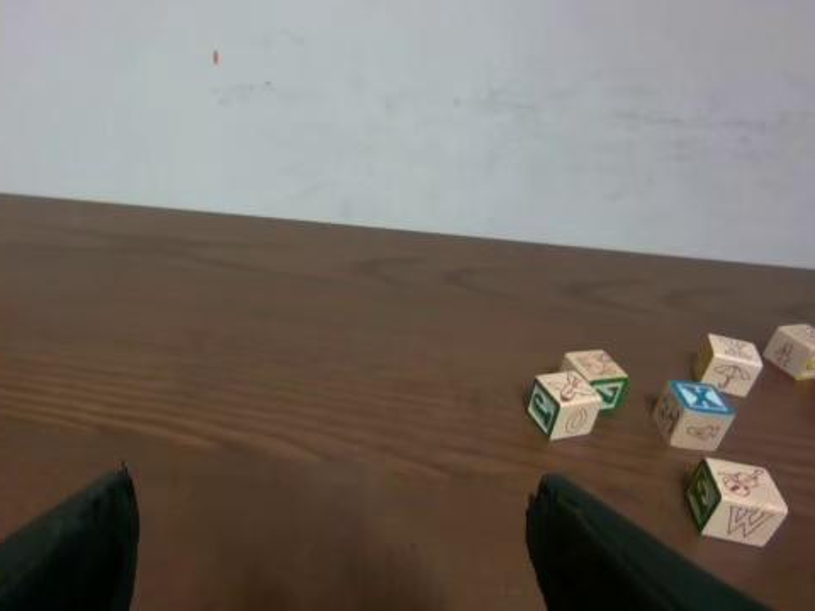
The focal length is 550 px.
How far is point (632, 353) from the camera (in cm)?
42.7
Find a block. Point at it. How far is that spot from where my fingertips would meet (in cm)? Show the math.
Where the fingertips would meet: pixel (328, 501), depth ~ 9.5 cm
Block: pixel (732, 494), depth ~ 27.4 cm
Forward = object depth - fingertip depth = 27.4 - 9.5 = 17.9 cm
Right of the fingertips ~ 20.1 cm
Down from the fingertips ~ 6.1 cm
Distance = sqrt(forward**2 + right**2 + down**2) = sqrt(17.9**2 + 20.1**2 + 6.1**2) = 27.6 cm
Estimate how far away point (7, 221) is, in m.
0.577
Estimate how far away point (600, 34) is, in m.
0.489
